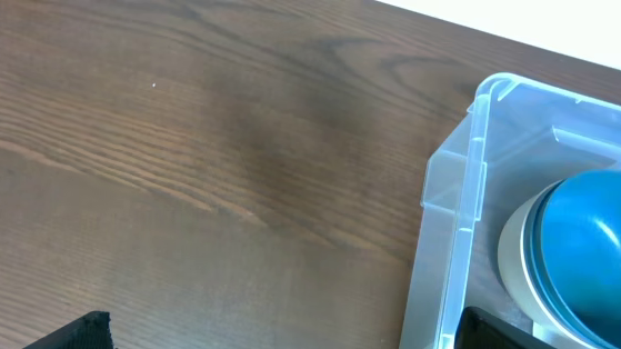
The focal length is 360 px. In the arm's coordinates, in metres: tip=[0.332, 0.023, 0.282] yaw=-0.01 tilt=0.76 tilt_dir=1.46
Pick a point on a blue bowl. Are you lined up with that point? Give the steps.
Blue bowl: pixel (579, 240)
Spot straight below the gripper: (248, 315)
Gap right in the image: about 0.349 m
Gap up in the image: about 0.079 m
Image right, in the arm's axes = (cos(yaw), sin(yaw)) = (cos(-0.01), sin(-0.01)) = (1.000, -0.010)
Image up, in the arm's axes = (-sin(yaw), cos(yaw)) = (0.010, 1.000)
Move = gap right * image right + gap up * image up = 0.349 * (1.000, -0.010) + 0.079 * (0.010, 1.000) = (0.350, 0.076) m
Goal = tip + move = (0.332, 0.023) + (0.350, 0.076) = (0.682, 0.099) m
Length of the move = sqrt(0.350^2 + 0.076^2) = 0.358 m
Lined up (within 0.02 m)? 0.358 >= 0.02, so no
